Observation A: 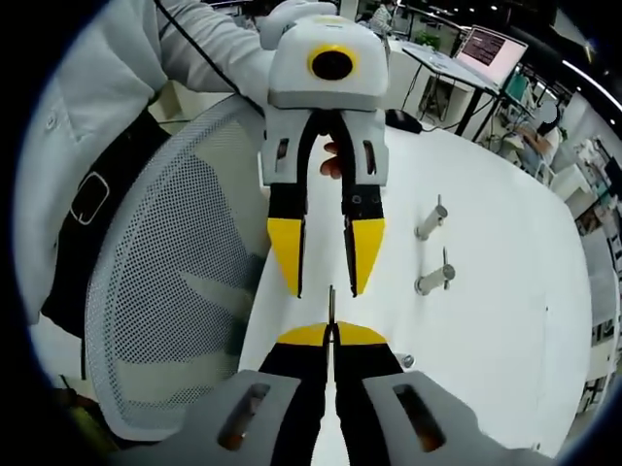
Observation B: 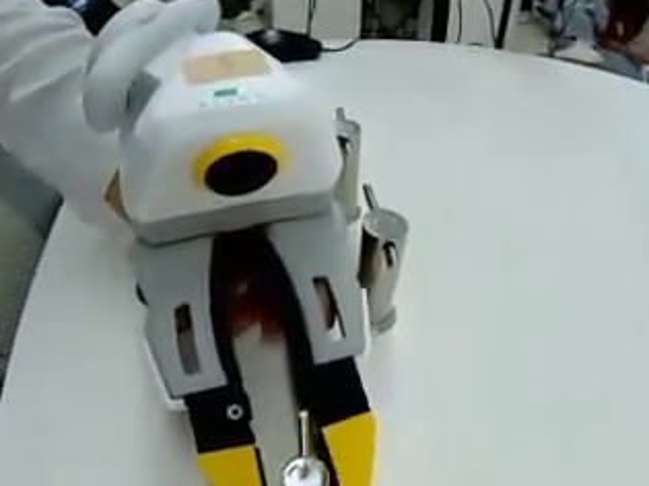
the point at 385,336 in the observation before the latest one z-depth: 21.5 cm.
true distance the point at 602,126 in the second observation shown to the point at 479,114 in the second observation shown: 17.5 cm.
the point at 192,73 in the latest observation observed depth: 11.6 cm.
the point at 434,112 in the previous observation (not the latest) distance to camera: 183.9 cm.
